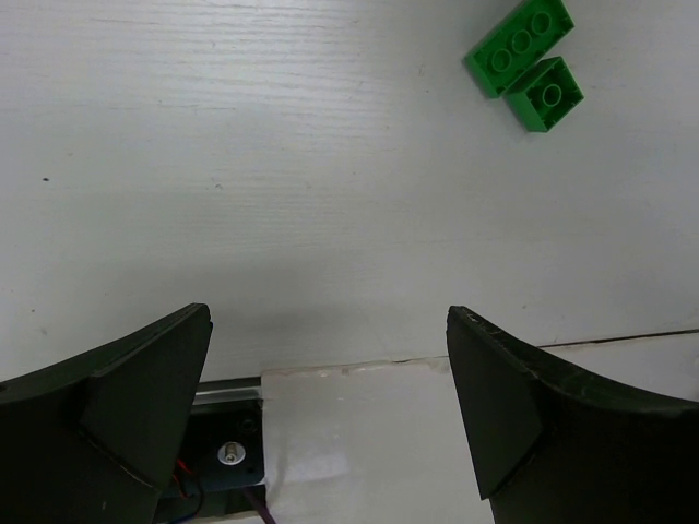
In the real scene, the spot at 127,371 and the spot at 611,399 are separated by 95 millimetres, point to point.
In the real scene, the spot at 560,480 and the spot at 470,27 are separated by 265 millimetres, point to point.
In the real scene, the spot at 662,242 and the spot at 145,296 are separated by 391 millimetres, point to point.
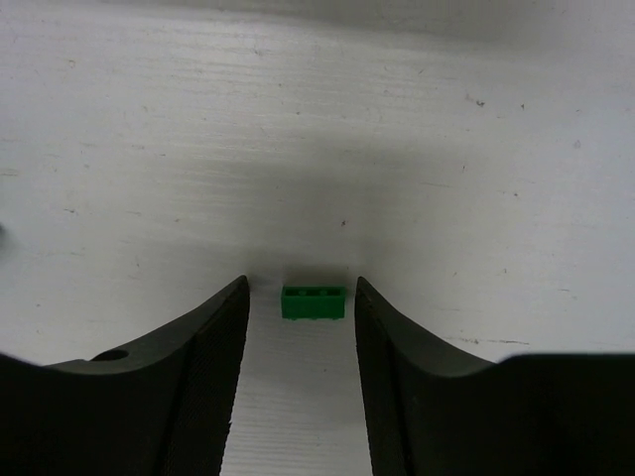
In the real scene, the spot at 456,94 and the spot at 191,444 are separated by 122 millimetres, point to point.
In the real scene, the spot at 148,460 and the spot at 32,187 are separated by 115 millimetres, point to point.
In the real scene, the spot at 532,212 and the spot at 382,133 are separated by 62 millimetres, point to point.
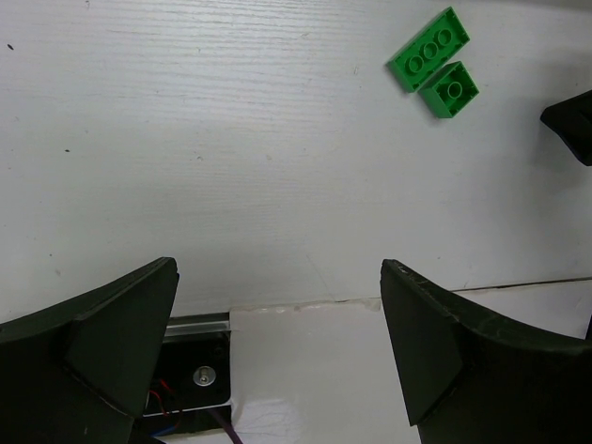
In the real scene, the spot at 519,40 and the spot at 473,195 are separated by 140 millimetres, point to point.
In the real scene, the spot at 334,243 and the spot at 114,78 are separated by 216 millimetres, point to point.
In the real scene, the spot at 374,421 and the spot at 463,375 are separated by 361 millimetres, point to point.
